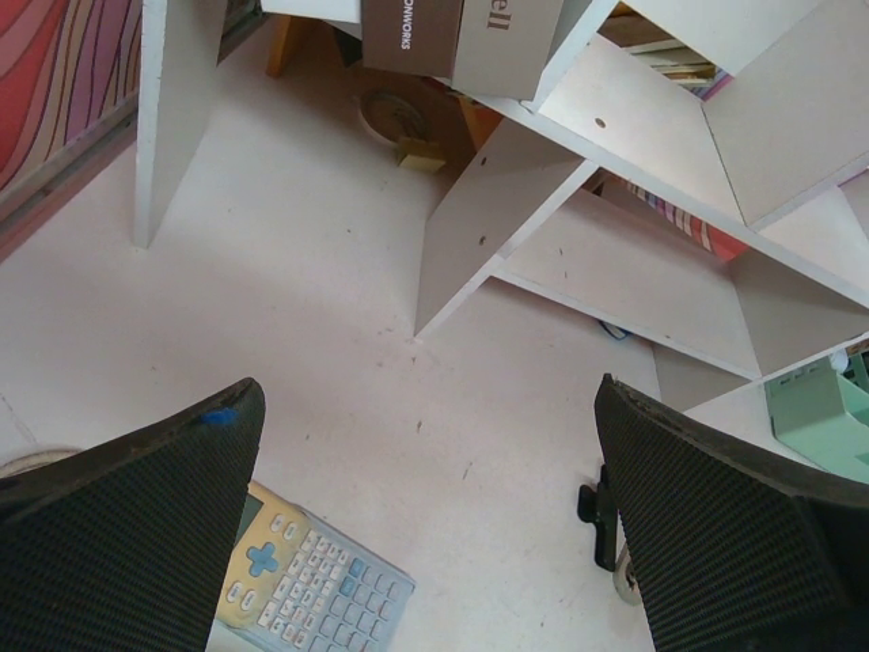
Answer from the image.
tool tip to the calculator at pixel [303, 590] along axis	0.5 cm
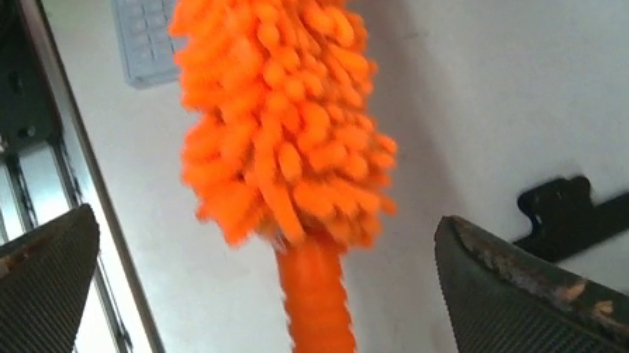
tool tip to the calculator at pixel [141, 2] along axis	22.0 cm
